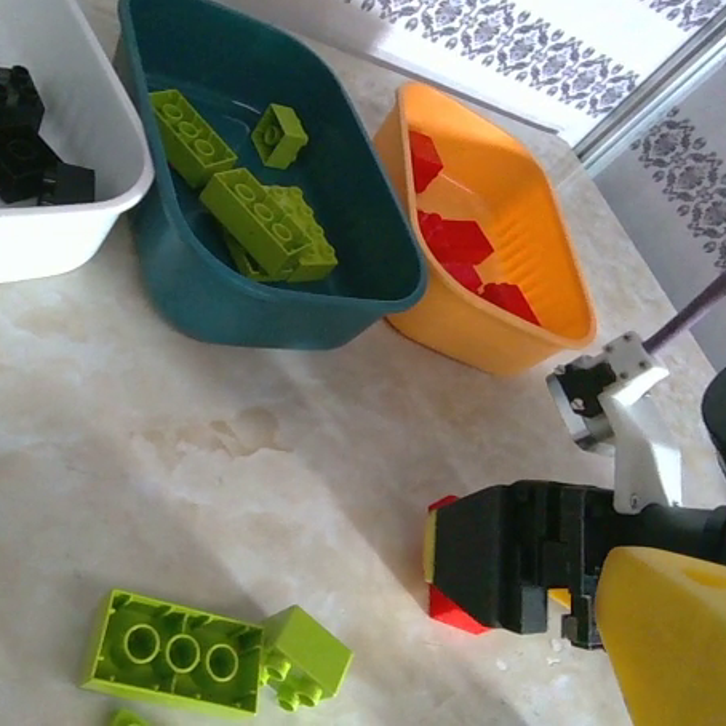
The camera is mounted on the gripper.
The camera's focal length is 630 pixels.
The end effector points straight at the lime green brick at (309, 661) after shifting 1.0 centimetres to the right and 14.1 centimetres down.
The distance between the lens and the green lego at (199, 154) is 38.7 centimetres.
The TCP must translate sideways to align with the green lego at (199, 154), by 5.2 centimetres to the left.
